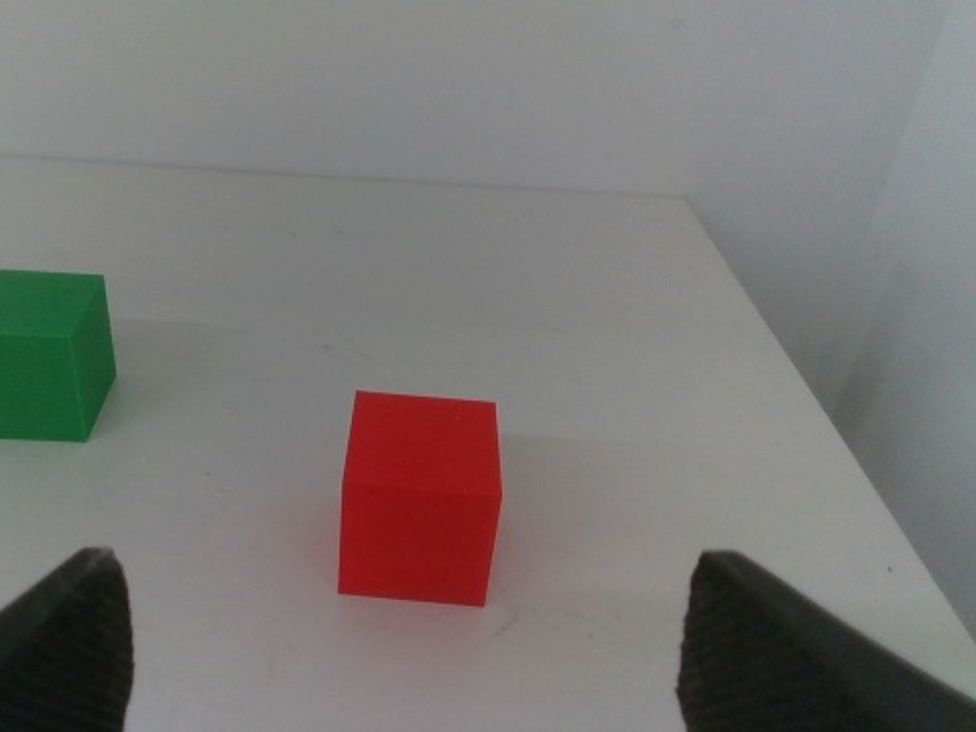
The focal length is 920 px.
### How far does the hand need to go straight ahead to be even with the green cube? (Unit: centimeters) A rough figure will do.
23 cm.

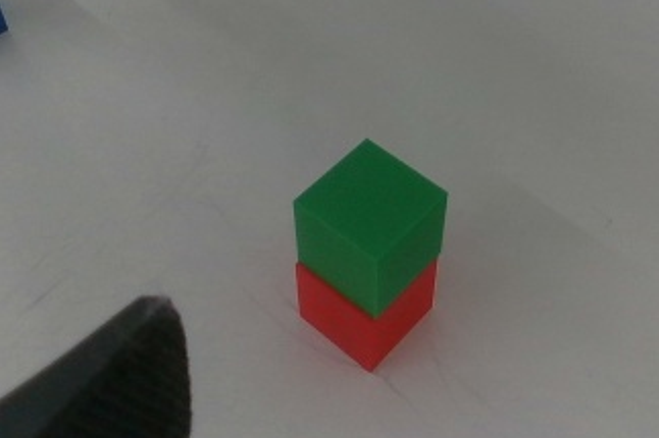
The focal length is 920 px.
### How far does the hand need to go straight ahead to be even with the green cube? (Unit: centimeters) A rough figure will do.
27 cm.

